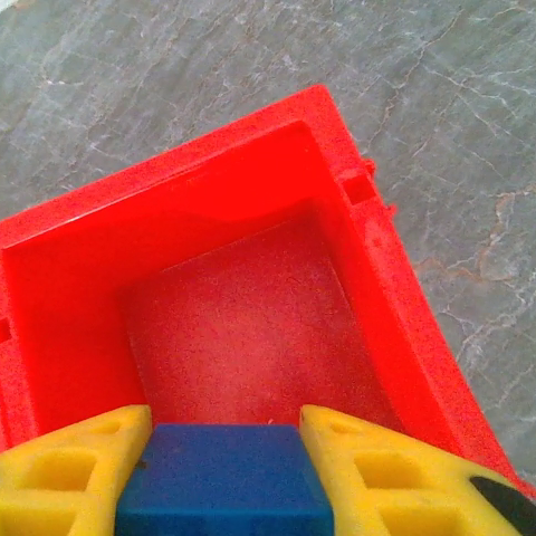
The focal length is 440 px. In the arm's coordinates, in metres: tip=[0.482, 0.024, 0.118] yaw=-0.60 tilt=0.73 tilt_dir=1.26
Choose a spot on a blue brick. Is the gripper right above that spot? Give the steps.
Blue brick: at (222, 486)
Where the gripper would land: (228, 428)
Gap right in the image ≈ 0.005 m
Gap up in the image ≈ -0.006 m
Image right, in the arm's axes = (cos(yaw), sin(yaw)) = (cos(-0.60), sin(-0.60)) = (0.825, -0.565)
Image up, in the arm's axes = (-sin(yaw), cos(yaw)) = (0.565, 0.825)
Move = gap right × image right + gap up × image up = 0.005 × (0.825, -0.565) + (-0.006) × (0.565, 0.825) = (0.001, -0.008) m
Target = tip + move = (0.482, 0.024) + (0.001, -0.008) = (0.483, 0.016) m
Distance to move = √(0.001² + (-0.008)²) = 0.008 m
Lined up (within 0.02 m)? 0.008 < 0.02, so yes
